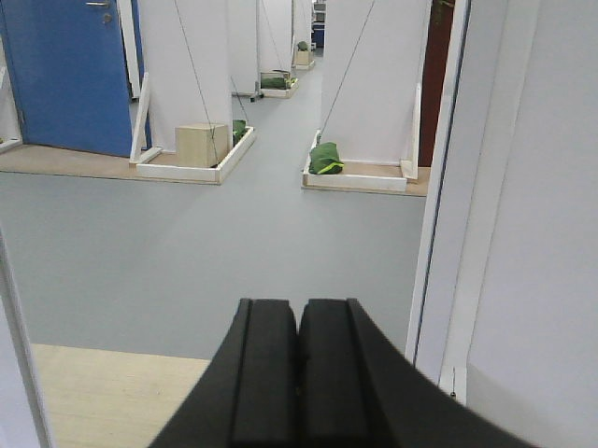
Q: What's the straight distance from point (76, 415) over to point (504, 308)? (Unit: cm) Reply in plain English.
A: The distance is about 114 cm.
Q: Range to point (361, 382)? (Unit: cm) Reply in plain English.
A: About 8 cm from the camera.
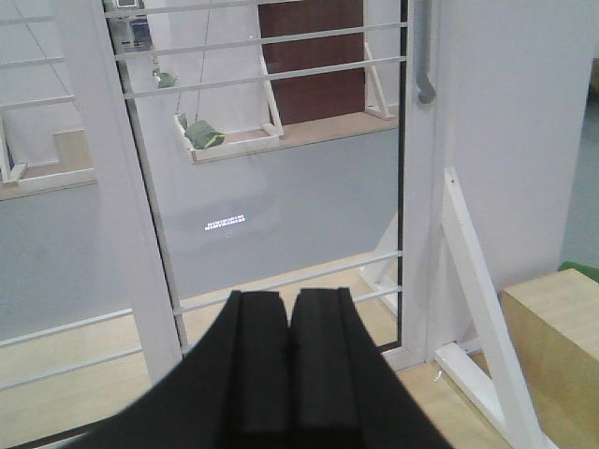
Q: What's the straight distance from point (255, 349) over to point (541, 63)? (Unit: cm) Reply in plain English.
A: The distance is about 120 cm.
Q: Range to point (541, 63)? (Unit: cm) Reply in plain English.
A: About 108 cm from the camera.
